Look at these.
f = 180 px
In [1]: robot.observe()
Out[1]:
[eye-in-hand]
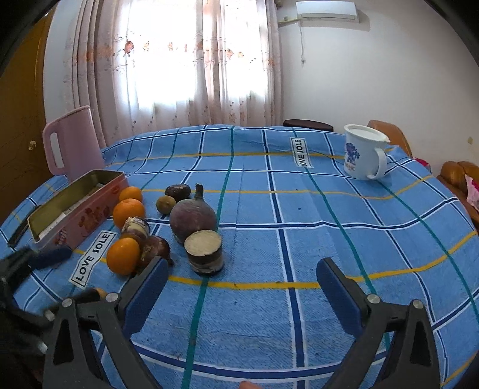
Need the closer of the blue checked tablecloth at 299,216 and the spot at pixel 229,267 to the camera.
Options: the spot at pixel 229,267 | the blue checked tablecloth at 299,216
the spot at pixel 229,267
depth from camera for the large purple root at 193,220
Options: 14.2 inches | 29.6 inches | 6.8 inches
6.8 inches
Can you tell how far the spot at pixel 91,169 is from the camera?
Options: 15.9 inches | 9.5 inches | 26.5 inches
15.9 inches
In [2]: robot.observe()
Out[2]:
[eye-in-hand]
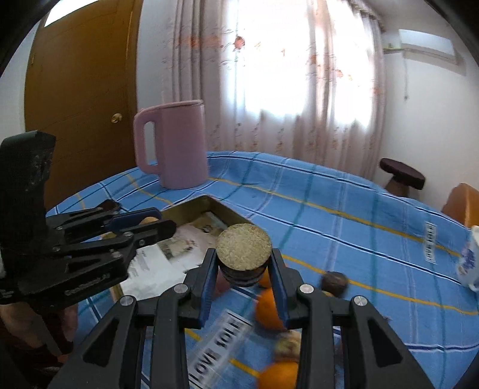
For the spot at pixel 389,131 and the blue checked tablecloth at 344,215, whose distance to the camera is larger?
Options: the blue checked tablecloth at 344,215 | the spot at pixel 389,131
the spot at pixel 389,131
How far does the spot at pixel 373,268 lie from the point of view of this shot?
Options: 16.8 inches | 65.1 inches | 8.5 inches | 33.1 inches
8.5 inches
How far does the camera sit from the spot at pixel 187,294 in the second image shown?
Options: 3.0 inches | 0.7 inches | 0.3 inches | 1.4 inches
3.0 inches
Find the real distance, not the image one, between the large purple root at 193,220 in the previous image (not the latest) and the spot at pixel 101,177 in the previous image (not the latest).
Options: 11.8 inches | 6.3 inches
11.8 inches
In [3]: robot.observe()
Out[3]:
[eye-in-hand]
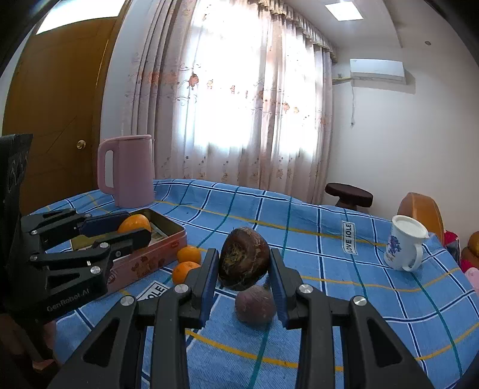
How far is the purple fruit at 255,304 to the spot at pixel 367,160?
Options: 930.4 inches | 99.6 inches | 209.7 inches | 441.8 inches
99.6 inches
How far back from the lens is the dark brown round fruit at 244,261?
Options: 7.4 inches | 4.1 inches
4.1 inches
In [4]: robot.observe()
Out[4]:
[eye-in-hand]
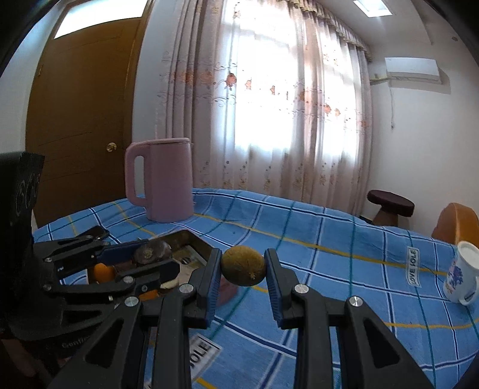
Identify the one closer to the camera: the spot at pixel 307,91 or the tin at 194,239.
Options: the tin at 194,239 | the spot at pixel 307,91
the tin at 194,239
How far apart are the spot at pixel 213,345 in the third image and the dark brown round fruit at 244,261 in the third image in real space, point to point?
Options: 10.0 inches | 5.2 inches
5.2 inches
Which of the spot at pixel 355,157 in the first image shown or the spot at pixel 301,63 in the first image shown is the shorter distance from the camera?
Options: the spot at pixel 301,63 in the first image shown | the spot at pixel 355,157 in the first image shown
the spot at pixel 355,157 in the first image shown
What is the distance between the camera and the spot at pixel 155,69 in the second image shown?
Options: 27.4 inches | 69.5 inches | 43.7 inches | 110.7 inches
27.4 inches
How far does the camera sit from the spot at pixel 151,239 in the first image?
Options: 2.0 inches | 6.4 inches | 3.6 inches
6.4 inches
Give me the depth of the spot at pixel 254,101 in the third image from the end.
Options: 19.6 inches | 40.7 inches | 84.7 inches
40.7 inches
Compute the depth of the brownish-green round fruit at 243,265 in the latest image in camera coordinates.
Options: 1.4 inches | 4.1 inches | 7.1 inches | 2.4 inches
4.1 inches
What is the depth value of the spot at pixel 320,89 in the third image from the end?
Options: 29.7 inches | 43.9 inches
43.9 inches
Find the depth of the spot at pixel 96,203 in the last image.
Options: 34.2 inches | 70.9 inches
34.2 inches
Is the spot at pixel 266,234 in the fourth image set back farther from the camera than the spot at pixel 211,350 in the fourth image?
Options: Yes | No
Yes
